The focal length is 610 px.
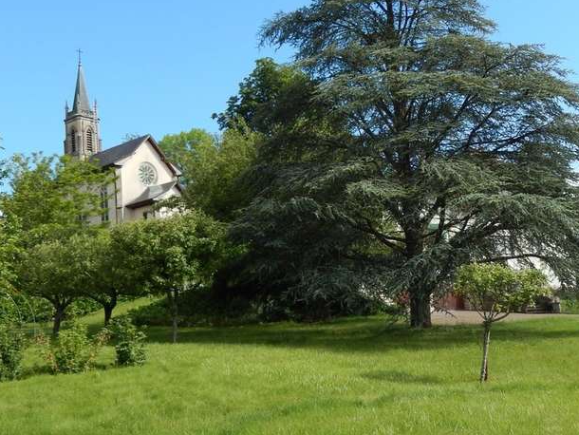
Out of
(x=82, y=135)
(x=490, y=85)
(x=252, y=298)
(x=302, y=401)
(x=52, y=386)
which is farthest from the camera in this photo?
(x=82, y=135)

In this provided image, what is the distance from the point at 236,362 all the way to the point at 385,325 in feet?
35.1

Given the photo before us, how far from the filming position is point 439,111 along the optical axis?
19.6m

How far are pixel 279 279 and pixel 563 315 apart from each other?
1246 centimetres

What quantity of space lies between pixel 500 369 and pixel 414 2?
1357 centimetres

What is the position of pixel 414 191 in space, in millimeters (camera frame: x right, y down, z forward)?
(3754, -784, 18272)

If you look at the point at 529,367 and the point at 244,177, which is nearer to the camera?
the point at 529,367

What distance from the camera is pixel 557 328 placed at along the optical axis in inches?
780

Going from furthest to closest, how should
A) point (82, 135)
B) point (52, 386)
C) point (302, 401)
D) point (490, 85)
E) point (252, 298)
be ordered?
point (82, 135)
point (252, 298)
point (490, 85)
point (52, 386)
point (302, 401)

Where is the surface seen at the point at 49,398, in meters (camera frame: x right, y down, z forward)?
(-3.86, 2.92, 10.12)

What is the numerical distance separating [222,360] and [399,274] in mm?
6570

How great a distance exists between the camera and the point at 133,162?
181 ft

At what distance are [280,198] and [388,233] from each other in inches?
182

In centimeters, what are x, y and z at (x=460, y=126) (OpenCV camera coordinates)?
(548, -290, 1940)

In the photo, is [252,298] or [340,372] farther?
[252,298]

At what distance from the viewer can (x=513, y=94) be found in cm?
1852

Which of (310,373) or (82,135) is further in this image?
(82,135)

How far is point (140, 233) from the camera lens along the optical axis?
60.9ft

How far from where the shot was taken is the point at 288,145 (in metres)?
22.1

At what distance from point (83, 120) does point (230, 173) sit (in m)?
44.8

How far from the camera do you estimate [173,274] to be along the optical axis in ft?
61.2

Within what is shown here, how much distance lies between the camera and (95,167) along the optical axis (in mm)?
37893

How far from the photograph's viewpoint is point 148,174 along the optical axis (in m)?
56.3
